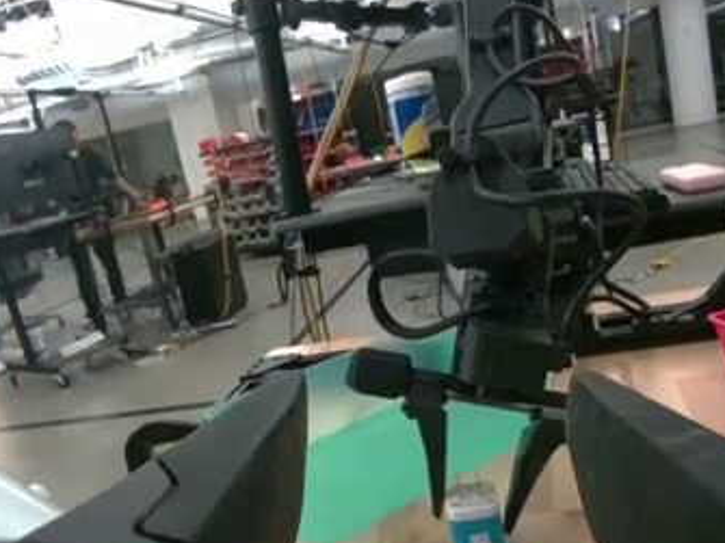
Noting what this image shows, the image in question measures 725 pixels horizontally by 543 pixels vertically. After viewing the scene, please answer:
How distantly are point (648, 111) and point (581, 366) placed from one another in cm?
408.3

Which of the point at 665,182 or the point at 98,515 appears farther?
the point at 665,182

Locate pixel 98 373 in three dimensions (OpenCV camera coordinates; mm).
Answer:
(-1373, 530, 3662)

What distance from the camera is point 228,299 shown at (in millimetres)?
3896

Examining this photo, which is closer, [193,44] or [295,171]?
[295,171]

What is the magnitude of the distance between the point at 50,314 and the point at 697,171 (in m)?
3.477

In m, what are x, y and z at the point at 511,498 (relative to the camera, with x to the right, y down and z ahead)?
(0.097, 0.147, 0.450)

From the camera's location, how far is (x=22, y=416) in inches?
128.90

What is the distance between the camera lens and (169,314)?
382.6 cm

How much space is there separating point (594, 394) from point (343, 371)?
626mm

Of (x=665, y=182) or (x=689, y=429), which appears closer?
(x=689, y=429)

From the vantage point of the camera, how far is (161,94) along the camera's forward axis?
4708mm

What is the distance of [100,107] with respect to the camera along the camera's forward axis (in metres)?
4.657

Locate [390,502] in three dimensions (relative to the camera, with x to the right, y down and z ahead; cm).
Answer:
(2.1, 17.2, 51.8)

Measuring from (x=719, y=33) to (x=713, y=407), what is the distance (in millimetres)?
4449

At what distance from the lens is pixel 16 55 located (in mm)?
4699

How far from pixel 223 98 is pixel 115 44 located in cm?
79.6

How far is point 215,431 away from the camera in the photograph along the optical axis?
82mm

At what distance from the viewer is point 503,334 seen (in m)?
0.404

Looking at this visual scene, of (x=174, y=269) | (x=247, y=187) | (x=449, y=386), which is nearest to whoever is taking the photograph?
(x=449, y=386)

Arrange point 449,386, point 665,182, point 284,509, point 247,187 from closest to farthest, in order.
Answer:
point 284,509, point 449,386, point 665,182, point 247,187

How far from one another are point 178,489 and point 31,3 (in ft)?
17.515

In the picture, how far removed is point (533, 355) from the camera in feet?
1.290
